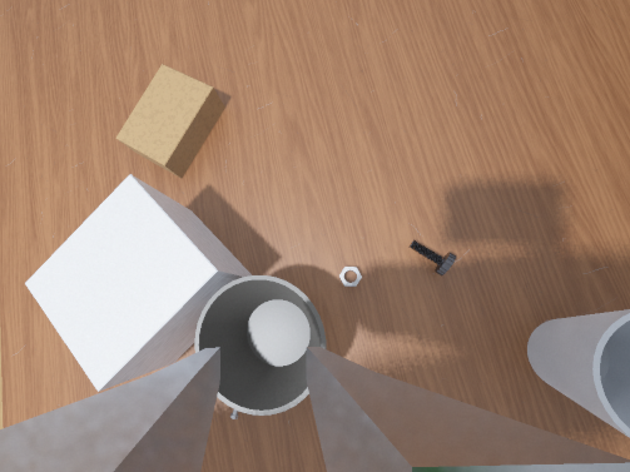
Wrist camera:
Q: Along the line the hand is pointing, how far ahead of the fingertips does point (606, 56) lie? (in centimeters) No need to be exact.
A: 13 centimeters
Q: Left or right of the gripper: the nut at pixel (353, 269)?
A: right
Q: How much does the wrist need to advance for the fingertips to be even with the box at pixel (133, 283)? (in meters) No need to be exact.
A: 0.08 meters
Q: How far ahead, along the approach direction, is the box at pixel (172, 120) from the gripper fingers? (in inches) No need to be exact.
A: 7 inches
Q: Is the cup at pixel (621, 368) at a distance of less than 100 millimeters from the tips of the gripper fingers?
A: no
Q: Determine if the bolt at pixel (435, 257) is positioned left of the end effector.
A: no
